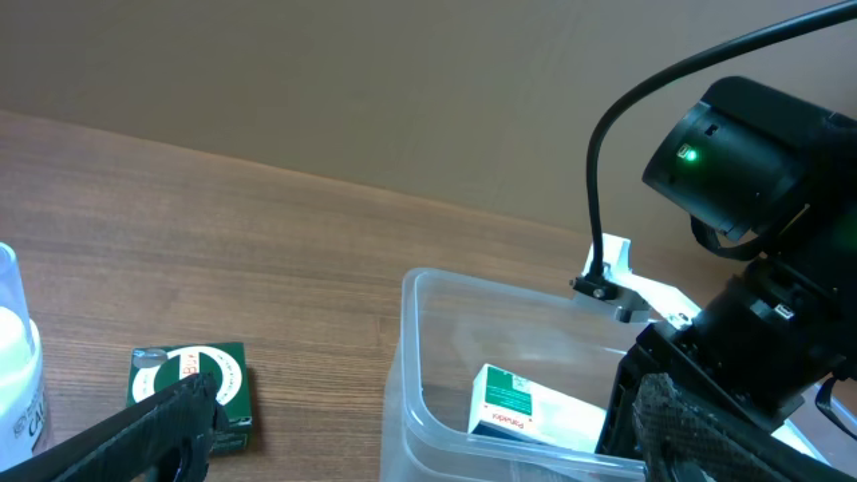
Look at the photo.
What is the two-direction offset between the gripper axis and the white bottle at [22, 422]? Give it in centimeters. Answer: The gripper should go 14.4 cm left and 5.3 cm down.
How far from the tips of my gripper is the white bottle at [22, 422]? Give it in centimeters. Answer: 15.8 cm, roughly.
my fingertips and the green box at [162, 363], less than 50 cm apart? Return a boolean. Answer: true
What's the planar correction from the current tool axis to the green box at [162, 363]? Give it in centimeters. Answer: Aligning the claw with the green box at [162, 363] in the tool frame takes 15.7 cm left and 10.5 cm down.
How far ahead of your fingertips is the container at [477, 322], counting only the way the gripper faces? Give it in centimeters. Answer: Around 17.9 cm to go.
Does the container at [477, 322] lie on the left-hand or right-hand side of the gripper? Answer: Should be right.
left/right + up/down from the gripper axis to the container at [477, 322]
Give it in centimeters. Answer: To line the gripper up with the container at [477, 322] in its own frame, it should move 3.4 cm right and 11.3 cm down.
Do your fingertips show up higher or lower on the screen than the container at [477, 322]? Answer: In the photo, the fingertips appear lower than the container at [477, 322].
